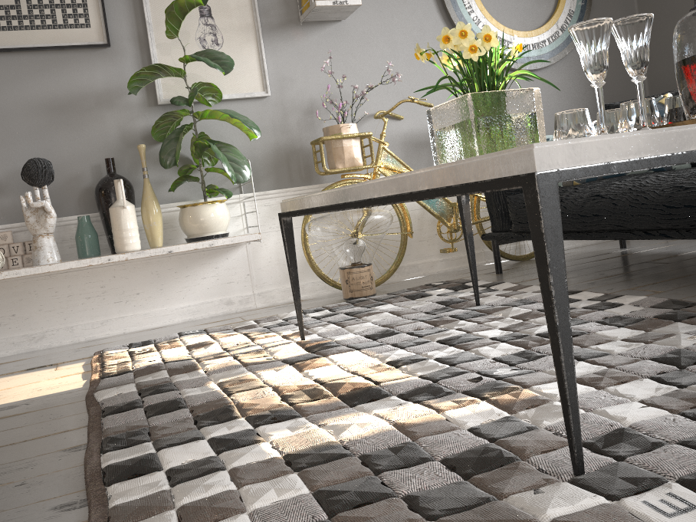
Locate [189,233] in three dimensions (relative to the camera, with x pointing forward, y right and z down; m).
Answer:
(3.23, -0.75, -0.13)

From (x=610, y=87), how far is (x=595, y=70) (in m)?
3.43

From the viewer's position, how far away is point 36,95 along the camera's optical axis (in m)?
3.19

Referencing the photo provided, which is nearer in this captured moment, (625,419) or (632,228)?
(625,419)

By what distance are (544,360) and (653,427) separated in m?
0.53

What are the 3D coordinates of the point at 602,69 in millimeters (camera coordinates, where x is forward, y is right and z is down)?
(1246, 476, -359)

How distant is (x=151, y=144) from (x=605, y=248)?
2586 millimetres

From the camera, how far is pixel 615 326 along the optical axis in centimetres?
193

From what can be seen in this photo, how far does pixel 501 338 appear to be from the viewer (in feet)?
6.43

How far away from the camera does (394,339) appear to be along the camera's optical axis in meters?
2.16

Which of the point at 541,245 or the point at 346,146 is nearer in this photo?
the point at 541,245

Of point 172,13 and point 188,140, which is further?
point 188,140

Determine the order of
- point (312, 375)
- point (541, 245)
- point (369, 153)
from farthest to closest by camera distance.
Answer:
1. point (369, 153)
2. point (312, 375)
3. point (541, 245)

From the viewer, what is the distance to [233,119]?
3.22 meters

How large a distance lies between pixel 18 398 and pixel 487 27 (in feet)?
5.93

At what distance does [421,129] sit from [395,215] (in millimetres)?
532

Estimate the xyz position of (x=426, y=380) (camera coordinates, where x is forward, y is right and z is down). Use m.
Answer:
(1.62, 0.19, 0.28)

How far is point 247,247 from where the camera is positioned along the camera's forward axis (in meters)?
3.55

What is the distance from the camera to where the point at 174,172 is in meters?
3.42

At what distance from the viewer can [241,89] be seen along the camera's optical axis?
3497mm

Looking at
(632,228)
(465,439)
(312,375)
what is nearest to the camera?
(465,439)

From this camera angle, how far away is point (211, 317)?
344 centimetres

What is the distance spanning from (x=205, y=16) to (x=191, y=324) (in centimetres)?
156
